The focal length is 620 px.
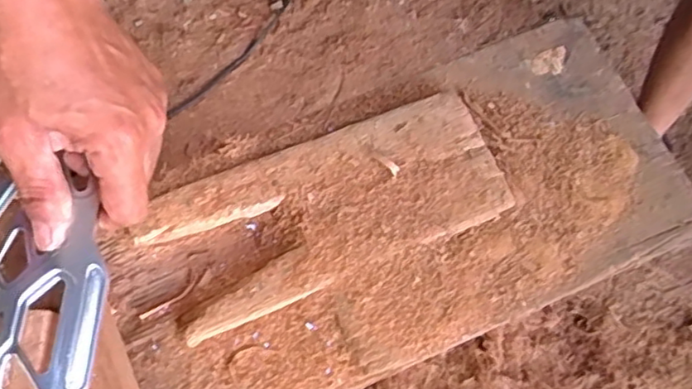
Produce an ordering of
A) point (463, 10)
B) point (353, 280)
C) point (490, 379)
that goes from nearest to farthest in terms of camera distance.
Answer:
point (353, 280) < point (490, 379) < point (463, 10)

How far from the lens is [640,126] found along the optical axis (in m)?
0.482

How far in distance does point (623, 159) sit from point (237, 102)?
886 millimetres

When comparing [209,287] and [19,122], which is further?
[209,287]

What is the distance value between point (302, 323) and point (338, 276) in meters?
0.040

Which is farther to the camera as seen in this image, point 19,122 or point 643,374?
point 643,374

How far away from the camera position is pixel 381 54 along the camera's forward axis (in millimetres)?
1271

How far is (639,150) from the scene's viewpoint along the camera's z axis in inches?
18.46

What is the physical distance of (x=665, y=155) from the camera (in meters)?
0.470

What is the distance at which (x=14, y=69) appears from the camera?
30.3cm

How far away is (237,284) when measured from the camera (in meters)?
0.429

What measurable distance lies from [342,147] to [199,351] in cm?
17.5

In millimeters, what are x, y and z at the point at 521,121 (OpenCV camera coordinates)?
(135, -56, 476)

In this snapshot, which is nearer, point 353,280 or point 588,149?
point 353,280

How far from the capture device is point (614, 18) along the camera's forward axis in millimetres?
1317

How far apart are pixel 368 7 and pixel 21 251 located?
1.106 metres

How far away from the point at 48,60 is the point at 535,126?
0.338 metres

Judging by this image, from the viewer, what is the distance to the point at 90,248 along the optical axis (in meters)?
0.344

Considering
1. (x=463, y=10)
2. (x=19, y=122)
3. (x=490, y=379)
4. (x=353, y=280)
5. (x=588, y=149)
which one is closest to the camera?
(x=19, y=122)

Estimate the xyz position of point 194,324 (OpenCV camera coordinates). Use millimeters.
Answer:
(-102, 87, 412)

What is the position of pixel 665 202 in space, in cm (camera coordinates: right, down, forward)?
(23.5, 0.6, 45.4)

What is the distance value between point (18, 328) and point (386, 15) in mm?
1134

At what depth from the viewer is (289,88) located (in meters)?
1.250
